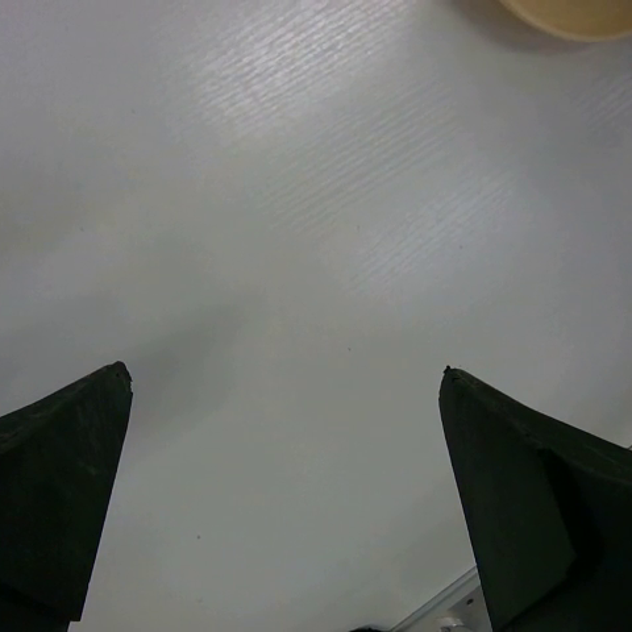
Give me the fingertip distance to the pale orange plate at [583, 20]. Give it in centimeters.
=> 27.9 centimetres
